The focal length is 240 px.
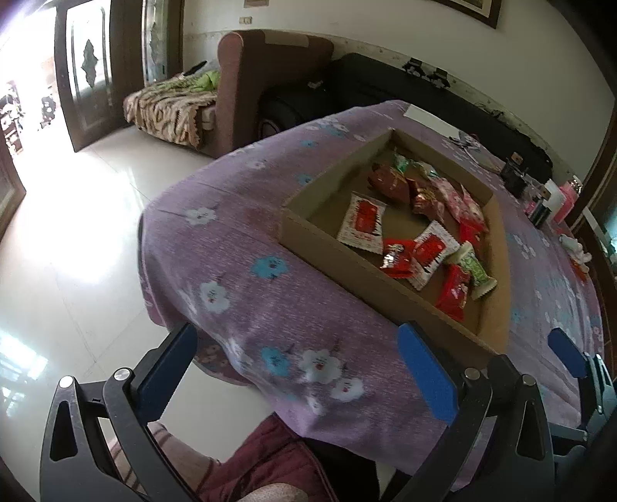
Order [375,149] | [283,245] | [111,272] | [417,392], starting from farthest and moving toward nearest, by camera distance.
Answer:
[111,272] > [375,149] > [283,245] > [417,392]

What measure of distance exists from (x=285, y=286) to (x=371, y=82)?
1679 millimetres

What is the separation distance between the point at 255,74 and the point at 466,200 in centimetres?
126.8

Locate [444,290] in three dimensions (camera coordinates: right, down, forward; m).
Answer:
(0.122, 0.030, 0.169)

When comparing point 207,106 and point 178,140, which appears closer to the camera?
point 207,106

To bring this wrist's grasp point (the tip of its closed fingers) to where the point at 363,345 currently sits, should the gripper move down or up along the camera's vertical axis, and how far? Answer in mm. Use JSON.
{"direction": "down", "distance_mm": 24}

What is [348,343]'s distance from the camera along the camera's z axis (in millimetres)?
140

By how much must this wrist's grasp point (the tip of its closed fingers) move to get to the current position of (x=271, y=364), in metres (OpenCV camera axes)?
(-0.017, 0.036, 0.010)

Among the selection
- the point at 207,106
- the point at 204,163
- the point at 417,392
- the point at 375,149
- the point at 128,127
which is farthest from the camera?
the point at 128,127

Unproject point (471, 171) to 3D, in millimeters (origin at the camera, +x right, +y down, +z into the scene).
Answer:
(380, -178, 394)

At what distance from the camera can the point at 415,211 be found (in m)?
0.230

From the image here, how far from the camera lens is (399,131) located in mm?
321

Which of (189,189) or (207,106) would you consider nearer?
(189,189)

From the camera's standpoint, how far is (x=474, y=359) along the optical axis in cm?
12.4

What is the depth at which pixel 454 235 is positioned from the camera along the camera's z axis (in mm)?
235

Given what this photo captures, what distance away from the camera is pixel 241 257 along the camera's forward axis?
16.7 centimetres

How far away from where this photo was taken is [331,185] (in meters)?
0.219

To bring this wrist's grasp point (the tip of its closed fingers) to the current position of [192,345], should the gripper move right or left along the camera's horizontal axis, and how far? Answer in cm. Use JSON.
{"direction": "left", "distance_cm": 4.9}

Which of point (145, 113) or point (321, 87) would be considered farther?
point (145, 113)

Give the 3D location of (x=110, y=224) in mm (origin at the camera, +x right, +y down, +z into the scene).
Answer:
(-1058, -166, 1036)

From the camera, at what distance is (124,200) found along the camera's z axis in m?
1.161

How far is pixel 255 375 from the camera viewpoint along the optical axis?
0.536ft

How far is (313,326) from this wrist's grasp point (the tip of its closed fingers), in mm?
20

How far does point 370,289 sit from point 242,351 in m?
0.097

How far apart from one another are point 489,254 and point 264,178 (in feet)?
0.894

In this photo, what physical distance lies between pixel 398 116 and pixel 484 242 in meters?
0.422

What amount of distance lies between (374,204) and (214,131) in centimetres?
144.5
